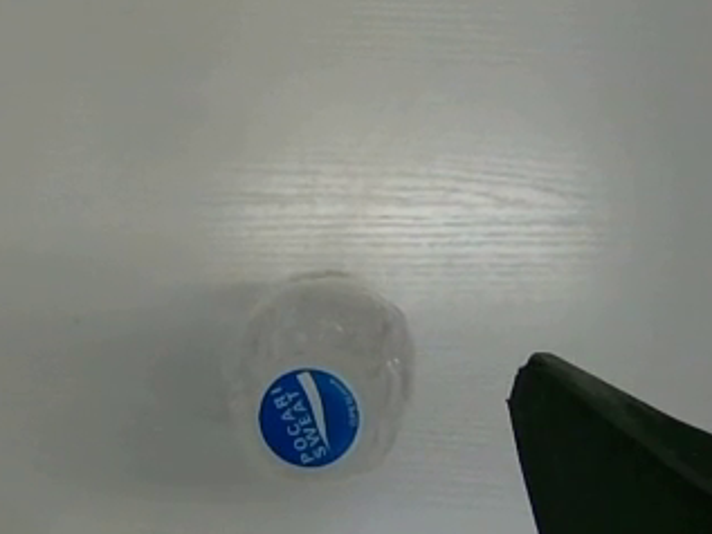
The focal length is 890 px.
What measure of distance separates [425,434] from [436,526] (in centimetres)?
4.4

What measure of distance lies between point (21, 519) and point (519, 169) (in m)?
0.296

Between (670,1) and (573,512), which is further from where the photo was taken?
(670,1)

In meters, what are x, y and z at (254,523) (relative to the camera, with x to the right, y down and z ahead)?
(-0.049, 0.124, 0.426)

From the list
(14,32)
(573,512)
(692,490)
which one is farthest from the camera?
(14,32)

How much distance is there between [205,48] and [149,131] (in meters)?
0.049

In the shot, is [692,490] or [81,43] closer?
[692,490]

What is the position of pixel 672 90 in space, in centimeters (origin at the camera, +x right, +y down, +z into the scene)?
(14.7, -8.3, 42.8)

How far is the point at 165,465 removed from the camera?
0.424 metres

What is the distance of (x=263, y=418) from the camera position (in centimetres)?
21.8

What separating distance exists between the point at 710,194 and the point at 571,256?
0.231 ft

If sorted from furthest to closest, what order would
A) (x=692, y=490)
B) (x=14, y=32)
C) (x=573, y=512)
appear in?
1. (x=14, y=32)
2. (x=573, y=512)
3. (x=692, y=490)

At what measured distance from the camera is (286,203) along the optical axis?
42.4 cm

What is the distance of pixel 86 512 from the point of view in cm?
42.4

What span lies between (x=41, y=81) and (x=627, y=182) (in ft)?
0.938

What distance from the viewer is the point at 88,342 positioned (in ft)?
1.385

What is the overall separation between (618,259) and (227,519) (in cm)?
22.3

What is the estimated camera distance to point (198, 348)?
424 mm

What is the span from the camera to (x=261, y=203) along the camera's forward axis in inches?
16.66

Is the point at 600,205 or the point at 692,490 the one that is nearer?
the point at 692,490

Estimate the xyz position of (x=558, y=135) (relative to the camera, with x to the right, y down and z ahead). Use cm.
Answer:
(9.4, -6.2, 42.7)

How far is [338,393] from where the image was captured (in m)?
0.218

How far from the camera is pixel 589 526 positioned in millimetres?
121
